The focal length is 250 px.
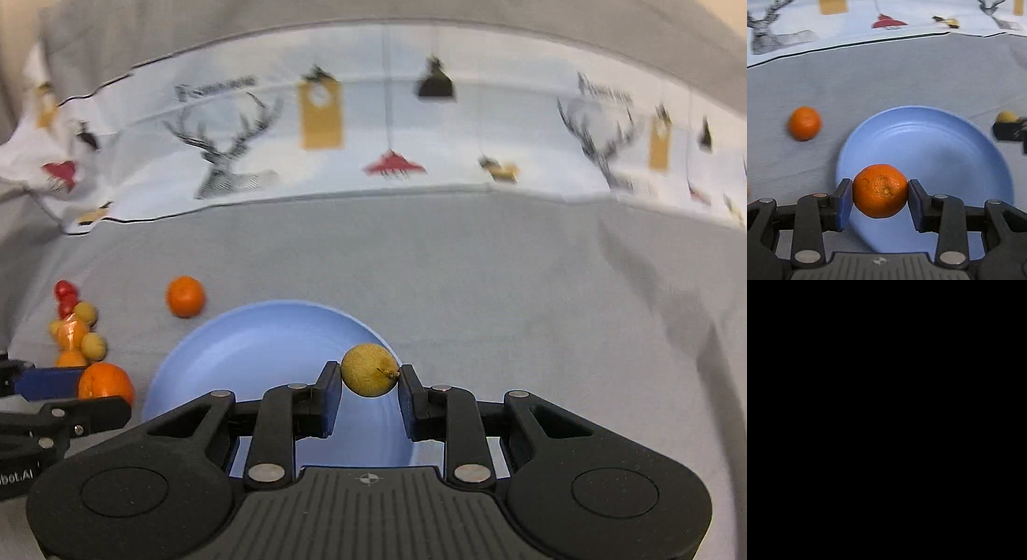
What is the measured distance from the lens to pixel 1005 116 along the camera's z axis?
0.739 feet

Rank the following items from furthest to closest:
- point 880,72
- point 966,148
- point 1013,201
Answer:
point 880,72
point 966,148
point 1013,201

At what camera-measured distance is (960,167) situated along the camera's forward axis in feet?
0.98

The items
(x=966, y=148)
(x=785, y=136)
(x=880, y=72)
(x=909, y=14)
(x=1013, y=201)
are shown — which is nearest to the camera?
(x=1013, y=201)

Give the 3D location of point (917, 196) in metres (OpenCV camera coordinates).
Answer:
(0.015, 0.028, 0.120)

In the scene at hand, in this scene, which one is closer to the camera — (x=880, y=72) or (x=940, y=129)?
(x=940, y=129)

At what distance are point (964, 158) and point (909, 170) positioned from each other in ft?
0.25

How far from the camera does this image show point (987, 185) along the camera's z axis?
286 mm

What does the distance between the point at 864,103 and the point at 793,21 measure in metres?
0.26

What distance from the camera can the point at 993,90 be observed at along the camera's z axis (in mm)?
412

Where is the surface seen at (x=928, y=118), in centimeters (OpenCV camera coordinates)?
(5.4, -2.8, 32.2)

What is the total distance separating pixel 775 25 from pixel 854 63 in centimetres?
19.7

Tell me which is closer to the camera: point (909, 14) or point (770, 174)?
point (770, 174)

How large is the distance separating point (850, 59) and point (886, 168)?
0.947 ft

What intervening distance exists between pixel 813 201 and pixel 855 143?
180 mm

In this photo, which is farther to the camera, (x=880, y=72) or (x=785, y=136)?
(x=880, y=72)

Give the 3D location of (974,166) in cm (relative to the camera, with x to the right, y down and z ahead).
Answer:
(11.2, 3.5, 30.2)

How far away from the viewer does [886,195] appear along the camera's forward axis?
14.5cm

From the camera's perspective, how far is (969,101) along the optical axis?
1.256ft

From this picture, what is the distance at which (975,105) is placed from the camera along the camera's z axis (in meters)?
0.38

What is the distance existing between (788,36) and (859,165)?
11.95 inches

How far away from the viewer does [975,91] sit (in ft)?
1.31

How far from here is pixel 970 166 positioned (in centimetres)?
30.2
